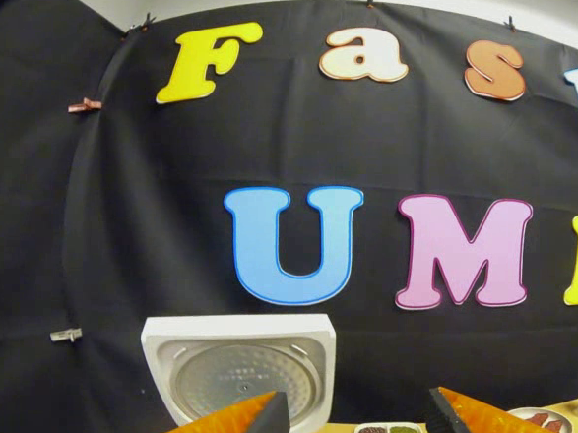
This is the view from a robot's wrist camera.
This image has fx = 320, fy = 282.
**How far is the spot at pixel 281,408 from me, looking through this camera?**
I'd say 12.6 cm.

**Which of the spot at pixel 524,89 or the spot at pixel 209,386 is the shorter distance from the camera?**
The spot at pixel 209,386 is nearer the lens.

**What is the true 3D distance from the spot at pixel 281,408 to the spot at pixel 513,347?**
Just about 78.0 cm.

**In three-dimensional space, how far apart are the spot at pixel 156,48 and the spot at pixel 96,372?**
approx 111.9 cm

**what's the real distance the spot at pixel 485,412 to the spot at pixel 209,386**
35.6 cm or so.

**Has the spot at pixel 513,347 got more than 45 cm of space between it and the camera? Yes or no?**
yes

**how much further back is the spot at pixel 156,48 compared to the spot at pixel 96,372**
Close to 13.0 cm.

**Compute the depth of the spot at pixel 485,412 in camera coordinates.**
Roughly 8.5 cm.

